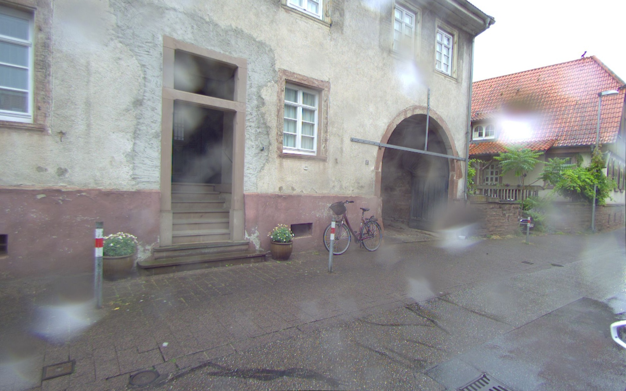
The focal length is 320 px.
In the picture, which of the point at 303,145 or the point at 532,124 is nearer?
the point at 303,145

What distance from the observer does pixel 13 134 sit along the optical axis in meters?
4.21

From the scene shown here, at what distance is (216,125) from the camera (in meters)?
7.68

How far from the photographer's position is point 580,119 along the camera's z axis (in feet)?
57.0

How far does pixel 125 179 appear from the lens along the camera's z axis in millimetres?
5012

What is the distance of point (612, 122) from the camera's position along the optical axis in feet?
59.7

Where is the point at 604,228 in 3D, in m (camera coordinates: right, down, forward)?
(15.15, 1.52, 16.79)

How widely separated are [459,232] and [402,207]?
2330 mm

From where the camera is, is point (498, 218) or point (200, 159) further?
point (498, 218)

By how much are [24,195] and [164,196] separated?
1.73 meters

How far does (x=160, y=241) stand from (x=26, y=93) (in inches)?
105

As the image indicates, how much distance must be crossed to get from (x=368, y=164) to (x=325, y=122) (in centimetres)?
168

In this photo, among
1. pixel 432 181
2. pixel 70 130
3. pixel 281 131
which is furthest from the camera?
pixel 432 181

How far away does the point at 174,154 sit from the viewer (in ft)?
23.6

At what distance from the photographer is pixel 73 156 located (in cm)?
460

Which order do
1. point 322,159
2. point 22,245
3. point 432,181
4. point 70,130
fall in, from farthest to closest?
point 432,181
point 322,159
point 70,130
point 22,245

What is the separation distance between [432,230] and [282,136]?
6923 mm

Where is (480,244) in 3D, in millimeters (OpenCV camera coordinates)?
(4872, 1327, 9483)

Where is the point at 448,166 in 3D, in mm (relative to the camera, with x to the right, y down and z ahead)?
(4518, -1043, 10878)

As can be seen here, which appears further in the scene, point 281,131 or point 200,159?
point 200,159

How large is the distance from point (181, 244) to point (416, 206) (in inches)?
343

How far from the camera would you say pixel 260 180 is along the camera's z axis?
642 centimetres

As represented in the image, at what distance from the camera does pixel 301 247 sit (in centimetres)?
699
